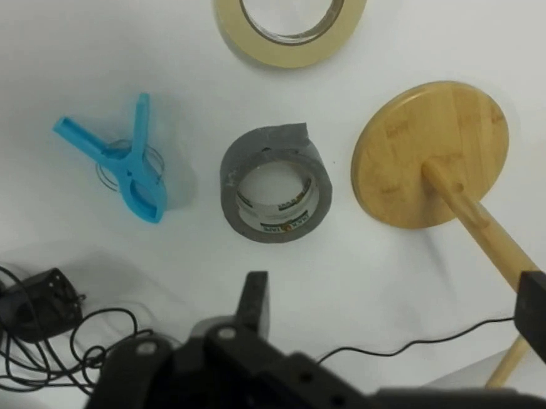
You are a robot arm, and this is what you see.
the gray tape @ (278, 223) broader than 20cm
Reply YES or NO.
NO

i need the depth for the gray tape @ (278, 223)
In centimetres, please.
45.9cm from the camera.

